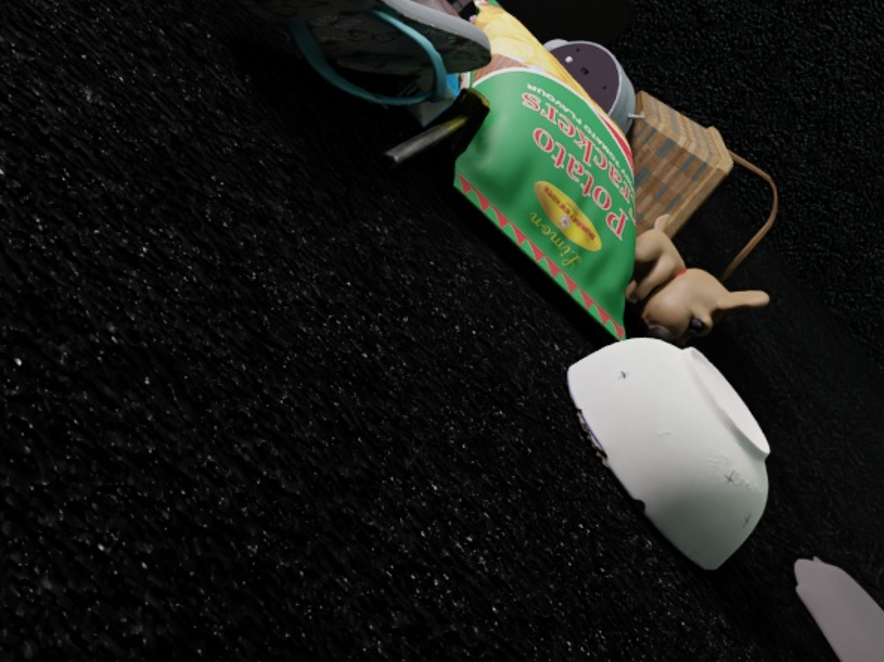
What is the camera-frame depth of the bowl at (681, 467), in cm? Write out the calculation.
Opposite edges: (594, 351), (742, 546)
True size parallel to the image plane ≈ 15.3 cm
Size in the image = √((742 − 594)² + (546 − 351)²) = 245 px
Focal length ≈ 1370 px
Depth = focal length × true size ÷ size in the image = 1370 × 15.3 ÷ 245 = 85.6 cm
